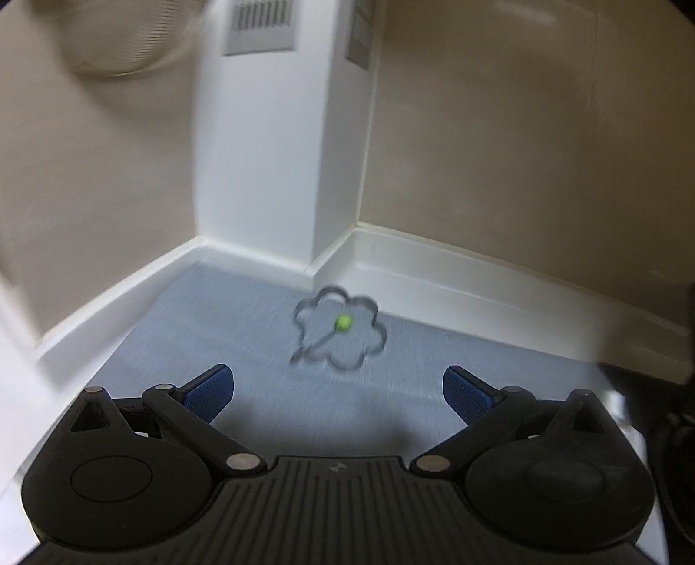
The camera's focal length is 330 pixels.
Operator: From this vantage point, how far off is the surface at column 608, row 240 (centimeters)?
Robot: 31.2cm
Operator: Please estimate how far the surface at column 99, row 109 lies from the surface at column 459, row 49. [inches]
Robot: 14.5in
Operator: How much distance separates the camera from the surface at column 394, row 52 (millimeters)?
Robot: 298mm
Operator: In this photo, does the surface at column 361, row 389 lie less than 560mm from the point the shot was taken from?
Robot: yes
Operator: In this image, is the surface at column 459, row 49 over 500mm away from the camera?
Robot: no
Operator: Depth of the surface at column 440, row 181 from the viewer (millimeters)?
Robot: 361mm
